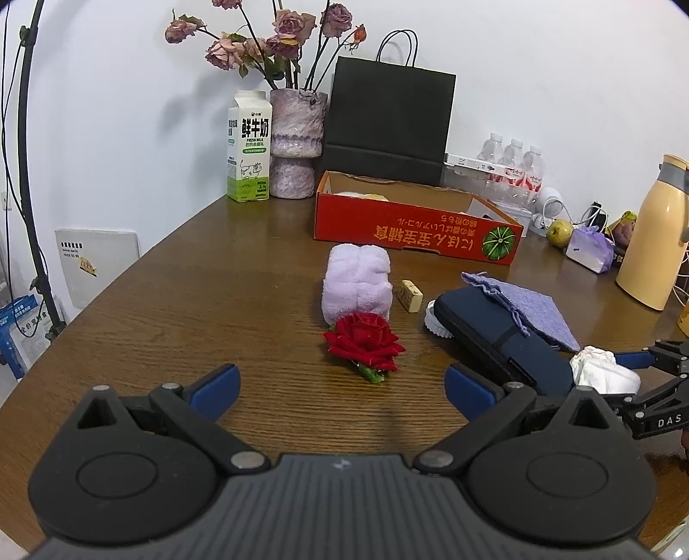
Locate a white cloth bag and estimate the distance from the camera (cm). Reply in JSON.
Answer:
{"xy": [603, 370], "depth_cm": 21.1}

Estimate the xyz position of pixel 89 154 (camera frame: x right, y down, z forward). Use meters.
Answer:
(-0.789, -0.412, 0.704)

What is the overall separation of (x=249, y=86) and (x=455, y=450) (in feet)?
2.719

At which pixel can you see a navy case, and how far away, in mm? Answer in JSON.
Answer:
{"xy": [499, 334], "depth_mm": 235}

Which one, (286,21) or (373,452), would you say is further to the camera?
(286,21)

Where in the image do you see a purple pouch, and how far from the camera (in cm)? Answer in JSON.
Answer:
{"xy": [529, 303], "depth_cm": 31.7}

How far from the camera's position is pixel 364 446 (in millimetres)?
181

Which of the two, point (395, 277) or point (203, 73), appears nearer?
point (395, 277)

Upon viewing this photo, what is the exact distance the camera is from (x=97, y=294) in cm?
92.3

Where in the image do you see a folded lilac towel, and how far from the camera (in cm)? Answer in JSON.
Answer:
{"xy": [357, 286], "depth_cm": 25.1}

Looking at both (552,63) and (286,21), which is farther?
(552,63)

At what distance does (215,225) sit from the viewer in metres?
0.487

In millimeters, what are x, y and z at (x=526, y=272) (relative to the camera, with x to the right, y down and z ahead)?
(309, -25, 475)

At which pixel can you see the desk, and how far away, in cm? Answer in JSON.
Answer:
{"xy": [193, 301], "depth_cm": 29.6}

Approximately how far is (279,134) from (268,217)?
19.7cm

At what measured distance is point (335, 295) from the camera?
0.825ft

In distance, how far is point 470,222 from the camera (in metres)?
0.447

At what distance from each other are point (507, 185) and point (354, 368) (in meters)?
0.688

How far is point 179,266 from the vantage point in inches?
14.00

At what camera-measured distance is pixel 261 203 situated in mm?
623

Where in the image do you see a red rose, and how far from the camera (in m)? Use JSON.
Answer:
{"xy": [364, 340], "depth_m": 0.227}

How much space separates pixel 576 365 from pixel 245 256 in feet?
1.291

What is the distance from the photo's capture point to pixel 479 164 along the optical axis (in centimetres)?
59.9
